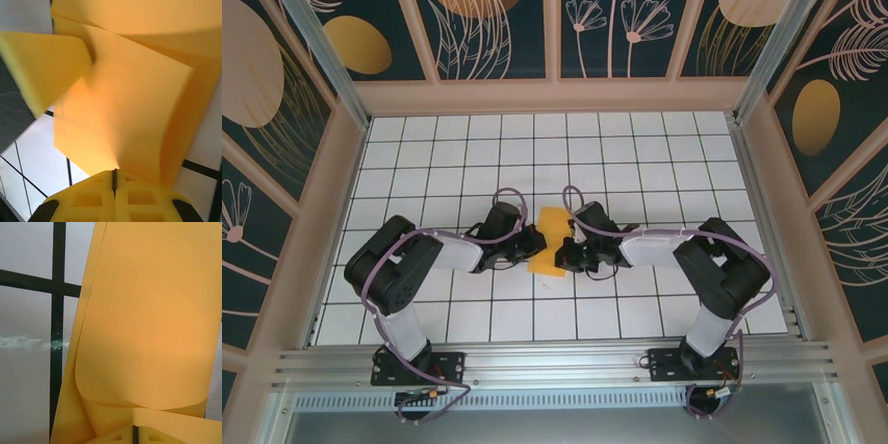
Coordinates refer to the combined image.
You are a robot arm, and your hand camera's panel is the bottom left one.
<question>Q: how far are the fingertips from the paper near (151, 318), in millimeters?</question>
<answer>about 50 millimeters</answer>
